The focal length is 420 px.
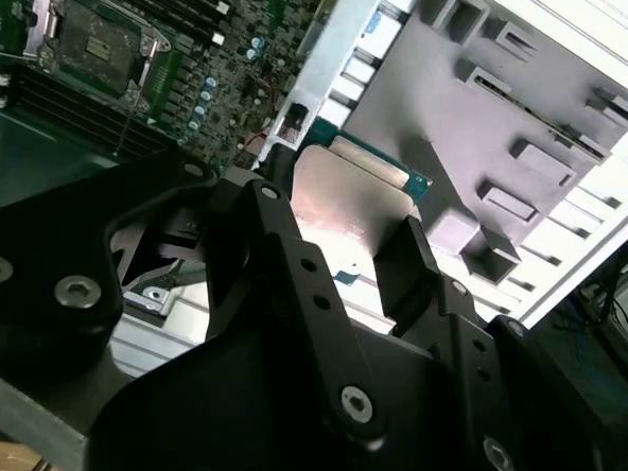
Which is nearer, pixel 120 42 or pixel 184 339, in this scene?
pixel 184 339

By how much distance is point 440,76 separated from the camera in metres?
0.35

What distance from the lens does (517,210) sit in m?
0.40

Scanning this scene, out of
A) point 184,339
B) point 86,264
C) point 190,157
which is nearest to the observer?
point 86,264

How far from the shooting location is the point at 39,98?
0.35m

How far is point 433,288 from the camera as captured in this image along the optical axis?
126 millimetres

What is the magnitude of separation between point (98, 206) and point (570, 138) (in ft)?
1.24

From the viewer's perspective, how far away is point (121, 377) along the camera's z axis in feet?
0.22

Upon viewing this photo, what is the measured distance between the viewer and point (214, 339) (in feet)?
0.25

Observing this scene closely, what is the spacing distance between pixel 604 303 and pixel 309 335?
136.1 cm

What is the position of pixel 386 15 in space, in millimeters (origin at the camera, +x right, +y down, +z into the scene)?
(58, -175, 329)

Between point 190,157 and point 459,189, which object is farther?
point 459,189

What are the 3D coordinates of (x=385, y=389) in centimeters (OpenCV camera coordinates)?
(1.3, 2.8, 7.8)

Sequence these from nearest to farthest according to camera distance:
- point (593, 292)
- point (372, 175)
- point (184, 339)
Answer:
point (372, 175) < point (184, 339) < point (593, 292)

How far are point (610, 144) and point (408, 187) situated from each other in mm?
330

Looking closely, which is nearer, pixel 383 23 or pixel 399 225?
pixel 399 225

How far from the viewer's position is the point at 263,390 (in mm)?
69

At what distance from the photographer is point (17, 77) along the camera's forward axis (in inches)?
13.45

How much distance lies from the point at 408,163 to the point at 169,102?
0.693 ft

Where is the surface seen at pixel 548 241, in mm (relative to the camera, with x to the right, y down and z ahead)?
(243, 6, 433)

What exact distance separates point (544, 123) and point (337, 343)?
0.37m

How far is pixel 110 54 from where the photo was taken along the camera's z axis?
0.33 m

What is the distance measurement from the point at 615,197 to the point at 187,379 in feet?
1.53
